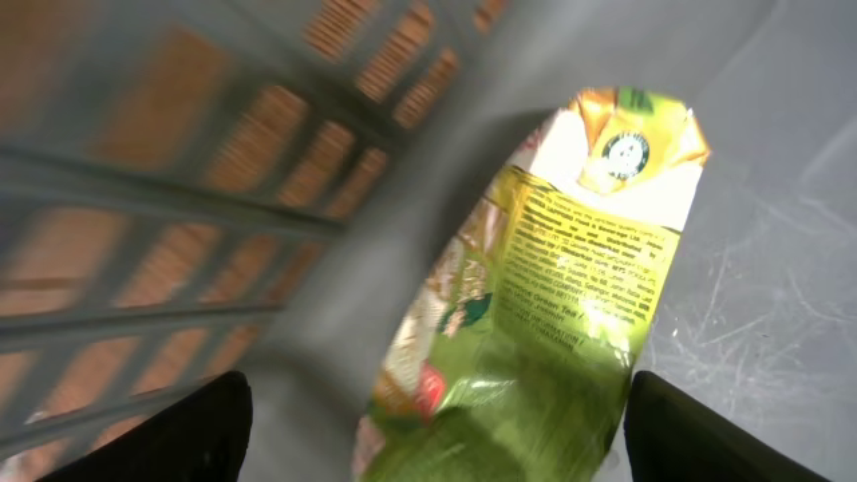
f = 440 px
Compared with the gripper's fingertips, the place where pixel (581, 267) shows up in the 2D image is higher.
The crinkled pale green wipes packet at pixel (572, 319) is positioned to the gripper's right.
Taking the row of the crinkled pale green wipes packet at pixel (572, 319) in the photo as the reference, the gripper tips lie below it.
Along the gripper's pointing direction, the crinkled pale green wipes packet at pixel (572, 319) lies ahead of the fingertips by 0.6 cm.
